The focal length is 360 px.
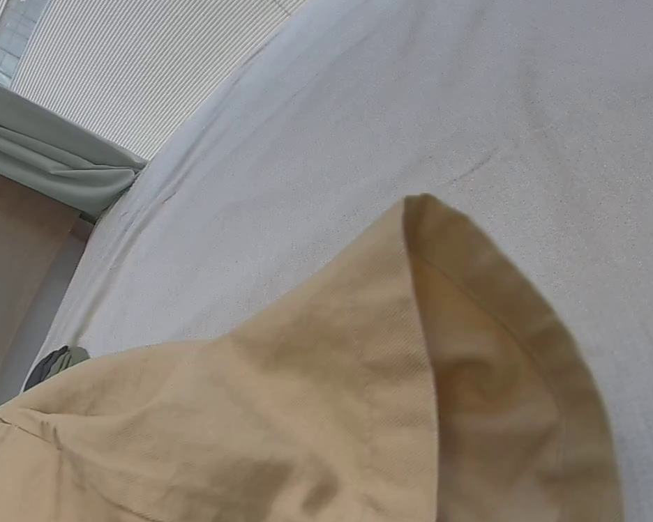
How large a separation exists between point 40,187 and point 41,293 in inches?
15.14

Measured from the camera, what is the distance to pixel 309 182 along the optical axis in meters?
0.284

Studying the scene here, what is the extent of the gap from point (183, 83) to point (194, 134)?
1.691ft

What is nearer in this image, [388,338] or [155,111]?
[388,338]

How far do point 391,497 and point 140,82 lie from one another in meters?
1.364

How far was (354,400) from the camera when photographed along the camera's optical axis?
0.313 ft

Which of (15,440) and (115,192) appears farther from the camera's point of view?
(115,192)

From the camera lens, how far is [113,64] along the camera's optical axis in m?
1.034

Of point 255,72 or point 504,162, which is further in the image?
point 255,72

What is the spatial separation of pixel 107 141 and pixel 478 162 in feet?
4.172

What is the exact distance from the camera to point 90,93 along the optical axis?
1055 mm

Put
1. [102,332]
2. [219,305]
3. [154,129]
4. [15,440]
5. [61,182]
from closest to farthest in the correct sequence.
[15,440] < [219,305] < [102,332] < [61,182] < [154,129]

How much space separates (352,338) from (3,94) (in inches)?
54.52

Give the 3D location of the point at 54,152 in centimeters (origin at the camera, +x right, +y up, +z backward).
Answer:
(-87.3, 43.2, -102.0)

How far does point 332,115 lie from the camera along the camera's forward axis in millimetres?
331

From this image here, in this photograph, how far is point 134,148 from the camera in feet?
4.000

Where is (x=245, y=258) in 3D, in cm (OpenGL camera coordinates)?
(-6.1, 0.3, -27.8)

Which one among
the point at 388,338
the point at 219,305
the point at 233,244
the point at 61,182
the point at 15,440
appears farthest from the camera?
the point at 61,182

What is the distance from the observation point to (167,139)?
4.030 ft

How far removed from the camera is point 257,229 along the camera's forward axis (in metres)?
0.294

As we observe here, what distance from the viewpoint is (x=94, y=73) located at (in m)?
1.027

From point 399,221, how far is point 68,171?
1317 mm

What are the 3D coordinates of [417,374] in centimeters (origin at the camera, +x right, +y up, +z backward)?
(2.4, -2.7, -9.0)
